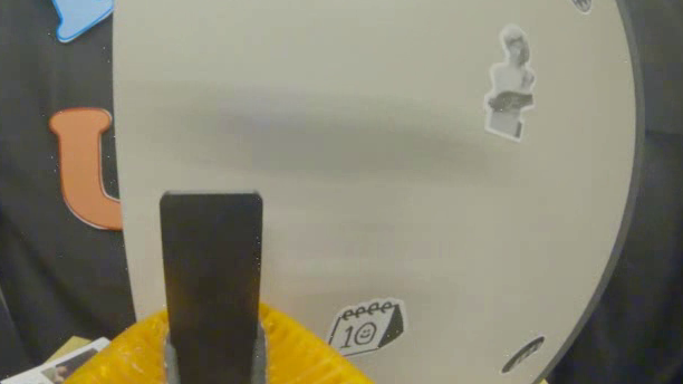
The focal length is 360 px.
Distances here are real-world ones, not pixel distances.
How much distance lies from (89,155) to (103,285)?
374 mm

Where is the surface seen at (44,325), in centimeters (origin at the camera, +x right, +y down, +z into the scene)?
(-78.2, 47.7, 69.2)

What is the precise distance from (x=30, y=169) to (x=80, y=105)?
0.23 meters

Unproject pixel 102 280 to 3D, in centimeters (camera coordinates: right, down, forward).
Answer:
(-55.4, 26.6, 70.6)

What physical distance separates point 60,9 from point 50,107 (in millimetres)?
287

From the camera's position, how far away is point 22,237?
2.070ft

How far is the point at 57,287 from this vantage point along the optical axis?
2.236ft

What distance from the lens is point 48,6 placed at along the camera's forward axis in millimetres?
522

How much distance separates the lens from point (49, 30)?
54.1cm

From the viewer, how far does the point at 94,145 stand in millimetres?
640

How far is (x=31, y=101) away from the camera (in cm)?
56.9

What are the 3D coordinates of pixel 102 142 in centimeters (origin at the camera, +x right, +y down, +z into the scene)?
(-50.9, -12.1, 64.4)

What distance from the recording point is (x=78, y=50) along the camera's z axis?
57.9 centimetres

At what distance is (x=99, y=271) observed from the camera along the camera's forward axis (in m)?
0.70

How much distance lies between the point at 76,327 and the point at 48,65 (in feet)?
2.65

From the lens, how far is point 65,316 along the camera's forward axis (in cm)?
70.1

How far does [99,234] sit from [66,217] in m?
0.10

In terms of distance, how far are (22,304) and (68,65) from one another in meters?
0.78
